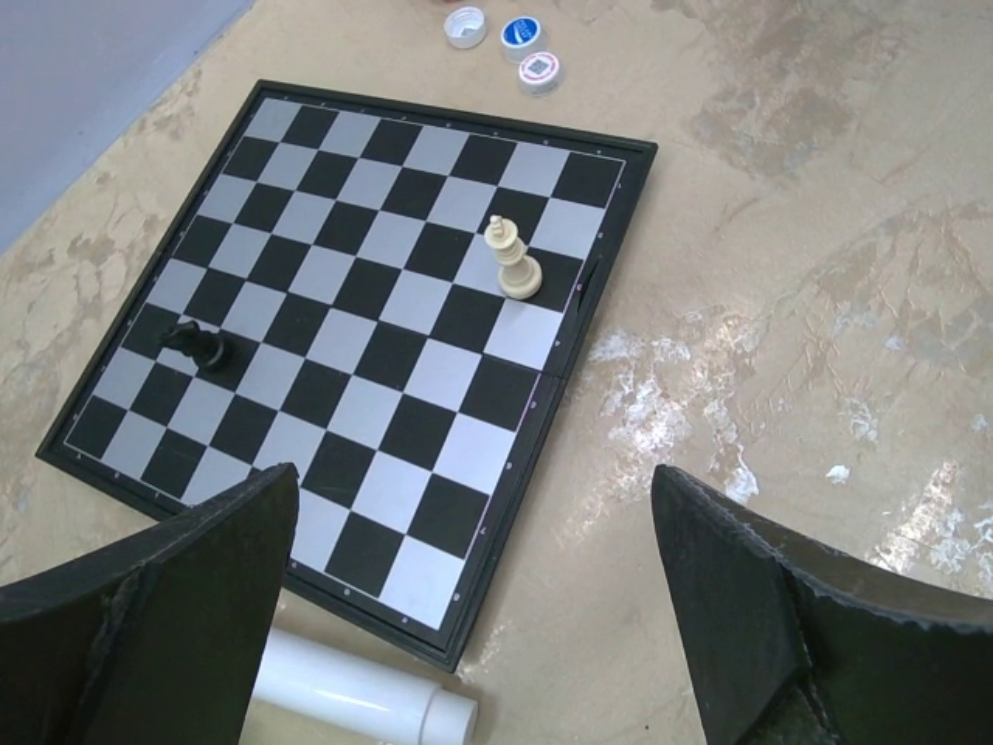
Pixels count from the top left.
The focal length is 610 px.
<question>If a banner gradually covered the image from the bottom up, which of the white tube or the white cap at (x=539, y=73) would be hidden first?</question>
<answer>The white tube</answer>
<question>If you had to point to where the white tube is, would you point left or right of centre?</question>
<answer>Left</answer>
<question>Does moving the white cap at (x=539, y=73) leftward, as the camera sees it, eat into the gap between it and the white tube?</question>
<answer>Yes</answer>
